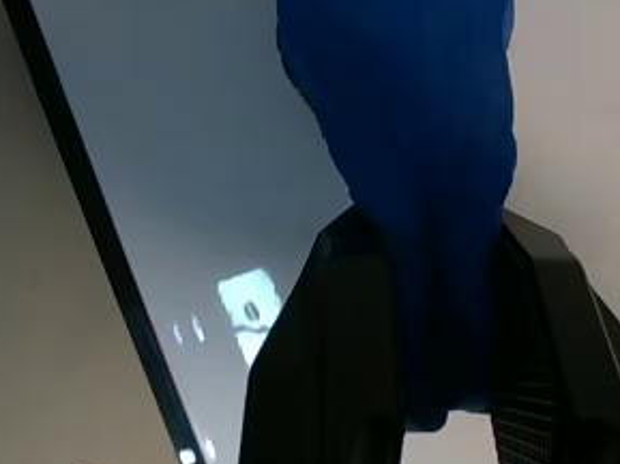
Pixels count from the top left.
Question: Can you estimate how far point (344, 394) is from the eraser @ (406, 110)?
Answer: about 47mm

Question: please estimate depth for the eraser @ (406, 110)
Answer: about 120mm

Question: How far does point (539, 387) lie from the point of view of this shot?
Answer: about 98mm

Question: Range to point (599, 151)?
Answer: about 147mm

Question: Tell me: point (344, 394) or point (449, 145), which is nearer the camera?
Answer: point (344, 394)

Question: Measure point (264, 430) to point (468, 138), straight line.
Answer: about 56mm

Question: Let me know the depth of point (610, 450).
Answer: about 86mm

